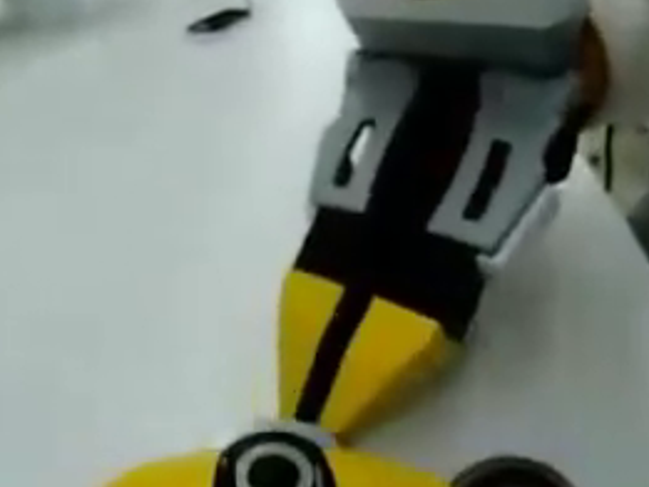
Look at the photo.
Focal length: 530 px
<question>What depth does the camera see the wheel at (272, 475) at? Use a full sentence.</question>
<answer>In this image, the depth of the wheel at (272, 475) is roughly 12.3 centimeters.</answer>
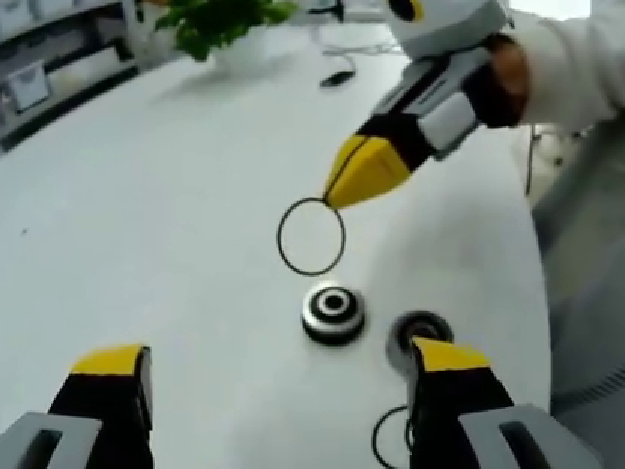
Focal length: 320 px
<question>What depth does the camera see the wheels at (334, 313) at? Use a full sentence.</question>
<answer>In this image, the depth of the wheels at (334, 313) is roughly 20.0 centimeters.</answer>
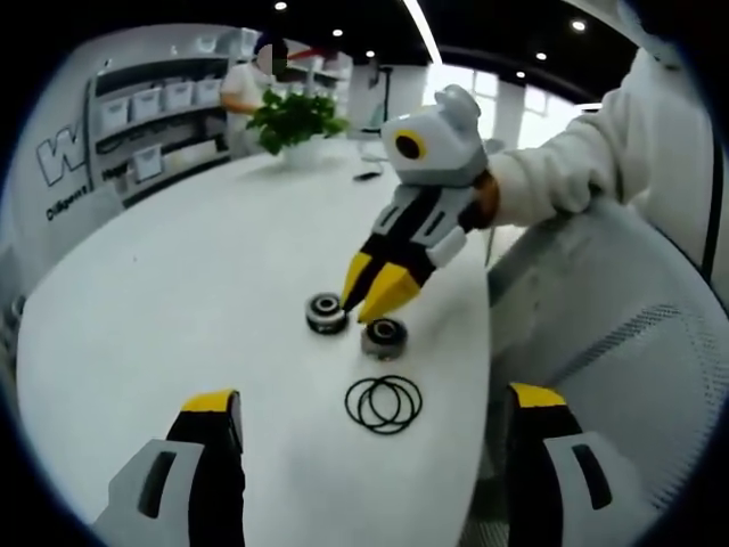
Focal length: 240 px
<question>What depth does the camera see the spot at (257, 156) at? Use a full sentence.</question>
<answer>In this image, the depth of the spot at (257, 156) is roughly 111.0 centimeters.</answer>
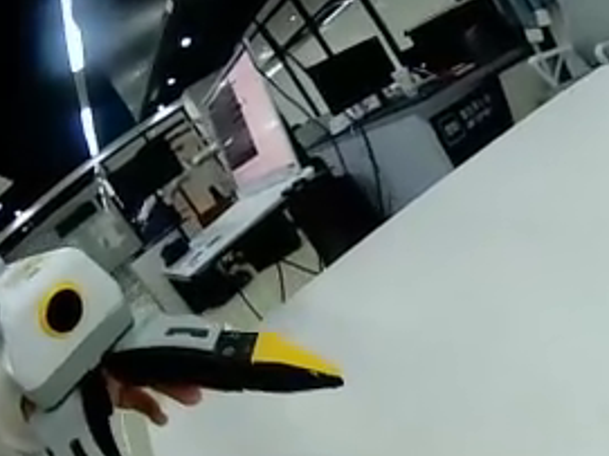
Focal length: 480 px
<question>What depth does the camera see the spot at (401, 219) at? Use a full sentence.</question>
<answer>In this image, the depth of the spot at (401, 219) is roughly 68.7 centimeters.</answer>
